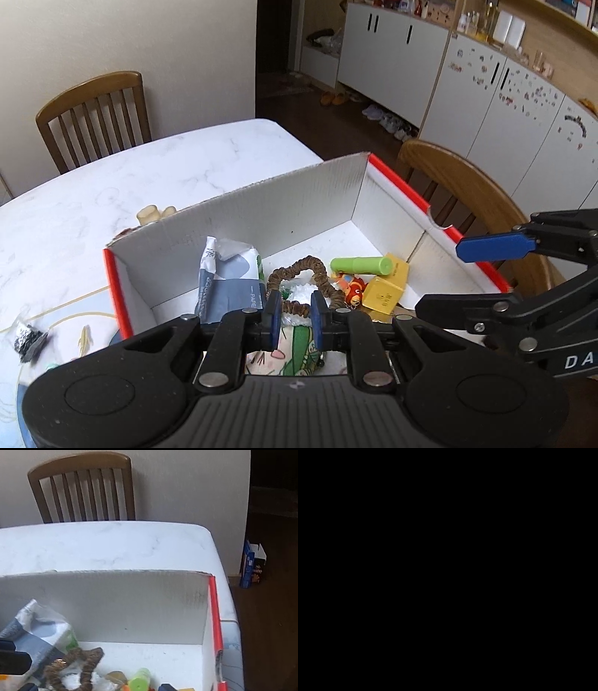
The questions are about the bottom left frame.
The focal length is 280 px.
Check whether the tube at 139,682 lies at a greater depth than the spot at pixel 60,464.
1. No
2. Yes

1

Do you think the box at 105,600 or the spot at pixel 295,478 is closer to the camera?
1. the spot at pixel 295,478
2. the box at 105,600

2

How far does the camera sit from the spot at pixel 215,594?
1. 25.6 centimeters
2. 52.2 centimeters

1

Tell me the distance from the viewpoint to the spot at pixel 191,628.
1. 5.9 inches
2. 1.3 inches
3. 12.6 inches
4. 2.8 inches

3

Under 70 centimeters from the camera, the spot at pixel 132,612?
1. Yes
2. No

1

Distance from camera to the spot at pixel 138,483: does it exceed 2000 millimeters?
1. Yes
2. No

2

